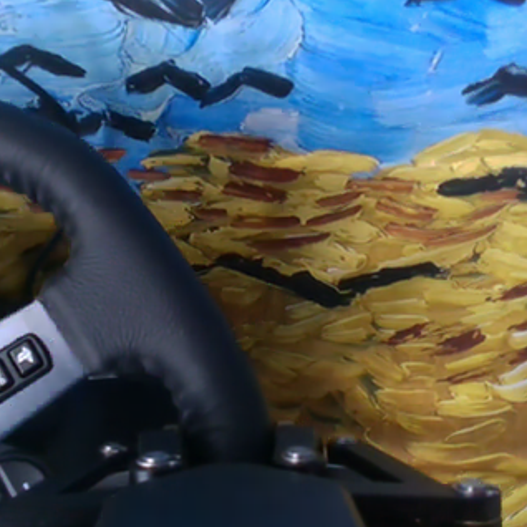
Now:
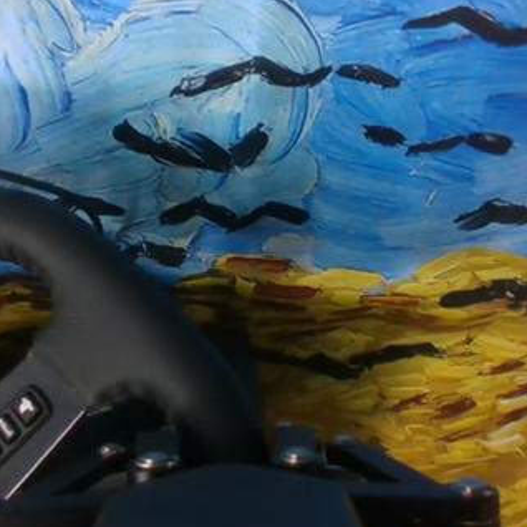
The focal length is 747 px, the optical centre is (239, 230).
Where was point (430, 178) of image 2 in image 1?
[433, 35]
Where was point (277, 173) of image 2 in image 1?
[255, 28]
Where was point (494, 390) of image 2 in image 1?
[506, 320]
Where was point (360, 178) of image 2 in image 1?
[352, 35]
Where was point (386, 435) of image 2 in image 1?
[380, 372]
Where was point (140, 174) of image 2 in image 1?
[101, 26]
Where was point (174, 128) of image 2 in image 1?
out of view
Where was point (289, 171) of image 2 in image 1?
[269, 27]
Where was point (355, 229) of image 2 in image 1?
[347, 102]
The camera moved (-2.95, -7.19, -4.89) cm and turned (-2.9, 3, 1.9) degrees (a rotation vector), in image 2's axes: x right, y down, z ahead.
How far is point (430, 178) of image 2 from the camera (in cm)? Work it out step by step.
In image 1: (433, 35)
Lens distortion: small
With the camera's turn undone = (433, 35) rotated by (2.9, -3, -1.9) degrees = (387, -9)
Parallax in y = -9 − 178 = -187 px
Pixels from centre = -9 − 230 = -239 px
Depth = (focal length × move down − pixels from centre × move ahead) / parallax = (747 × (-7.19) − (-239) × (-4.89)) / (-187) = (-5370.93 − 1168.71) / (-187) = -6539.64 / (-187) = 35.0 cm
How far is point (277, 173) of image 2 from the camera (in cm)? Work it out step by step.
In image 1: (255, 28)
Lens distortion: small
With the camera's turn undone = (255, 28) rotated by (2.9, -3, -1.9) degrees = (208, -13)
Parallax in y = -13 − 173 = -186 px
Pixels from centre = -13 − 230 = -243 px
Depth = (focal length × move down − pixels from centre × move ahead) / parallax = (747 × (-7.19) − (-243) × (-4.89)) / (-186) = (-5370.93 − 1188.27) / (-186) = -6559.2 / (-186) = 35.3 cm
